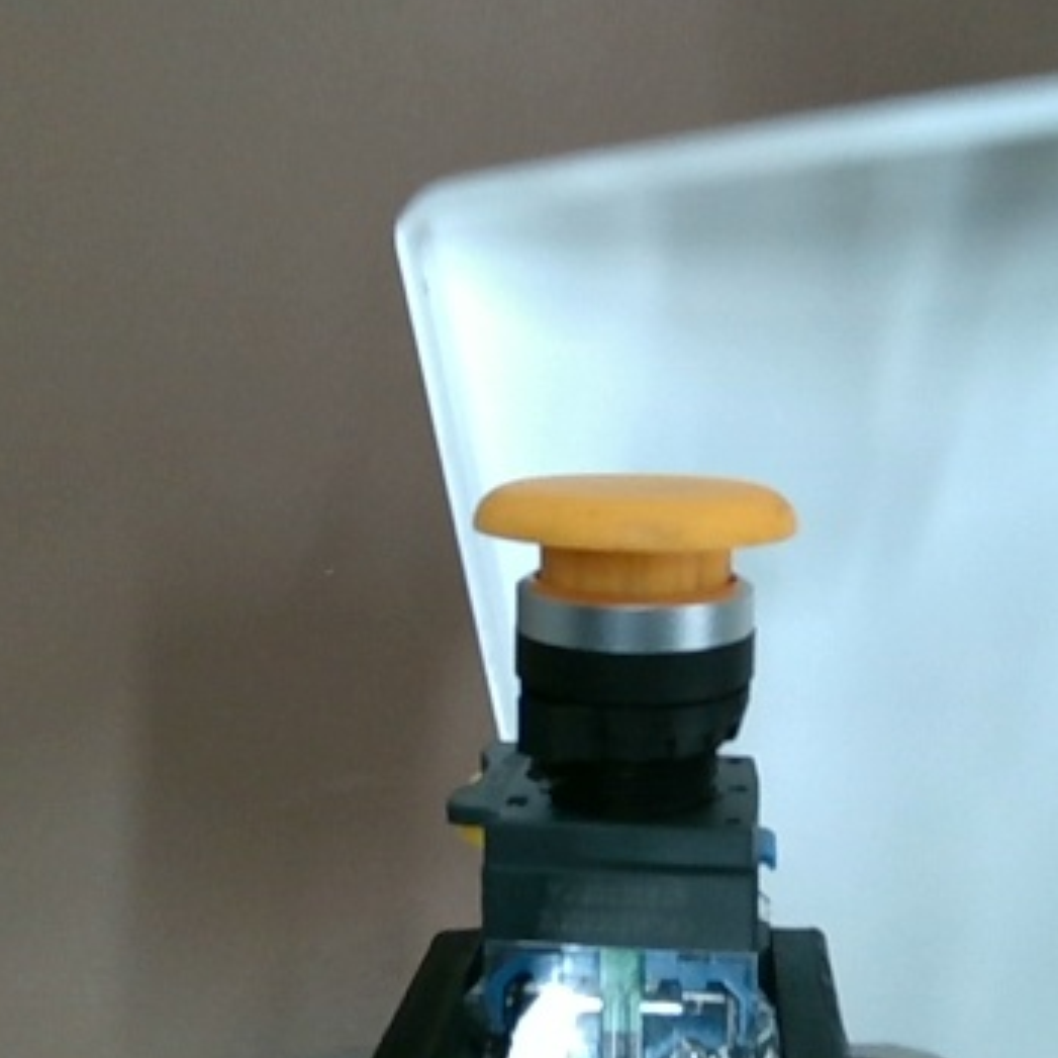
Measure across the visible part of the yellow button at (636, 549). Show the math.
True size ≈ 1.5 cm
Endpoints: (636, 477), (636, 601)
Size in the image = 601 − 477 = 124 px
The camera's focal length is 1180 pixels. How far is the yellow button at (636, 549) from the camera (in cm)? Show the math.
Distance = focal length × true size ÷ size in the image = 1180 × 1.5 ÷ 124 = 14.3 cm
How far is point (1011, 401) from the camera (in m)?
0.274
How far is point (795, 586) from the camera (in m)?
0.288
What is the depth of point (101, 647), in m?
0.434
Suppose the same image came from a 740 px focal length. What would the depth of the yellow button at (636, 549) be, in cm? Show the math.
Distance = focal length × true size ÷ size in the image = 740 × 1.5 ÷ 124 = 9.0 cm
